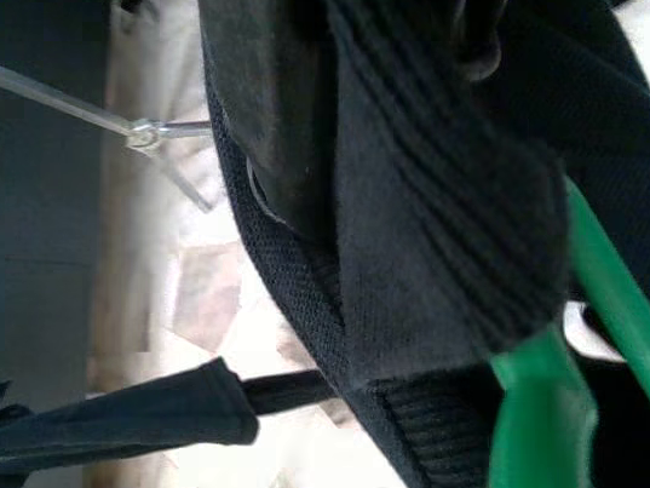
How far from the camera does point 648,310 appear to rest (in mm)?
86

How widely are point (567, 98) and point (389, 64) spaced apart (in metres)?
0.060

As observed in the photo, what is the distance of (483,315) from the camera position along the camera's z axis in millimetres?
60

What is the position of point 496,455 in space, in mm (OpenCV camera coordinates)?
(22, 27, 60)

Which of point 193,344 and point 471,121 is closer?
point 471,121

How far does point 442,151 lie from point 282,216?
0.102ft

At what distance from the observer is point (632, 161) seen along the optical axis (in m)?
0.103

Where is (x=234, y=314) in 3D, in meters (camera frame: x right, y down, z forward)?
(-0.216, 0.166, 1.130)

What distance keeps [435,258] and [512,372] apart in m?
0.021

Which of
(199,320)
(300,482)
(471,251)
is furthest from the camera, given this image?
(199,320)

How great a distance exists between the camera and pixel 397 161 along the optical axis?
0.065 metres

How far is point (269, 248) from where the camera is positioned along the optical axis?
92mm

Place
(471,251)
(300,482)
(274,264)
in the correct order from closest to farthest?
(471,251) < (274,264) < (300,482)

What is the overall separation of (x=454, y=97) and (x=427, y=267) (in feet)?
0.073

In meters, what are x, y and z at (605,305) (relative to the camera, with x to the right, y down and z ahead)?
(0.050, 0.011, 0.087)

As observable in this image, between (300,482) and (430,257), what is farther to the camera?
(300,482)

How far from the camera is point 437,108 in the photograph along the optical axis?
63 millimetres

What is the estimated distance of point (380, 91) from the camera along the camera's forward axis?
0.214 ft

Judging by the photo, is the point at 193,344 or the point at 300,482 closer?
the point at 300,482

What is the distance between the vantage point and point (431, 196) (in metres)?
0.063

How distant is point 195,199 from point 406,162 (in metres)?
1.174

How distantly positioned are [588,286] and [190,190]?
113.7 centimetres

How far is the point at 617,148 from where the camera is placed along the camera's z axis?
4.10 inches
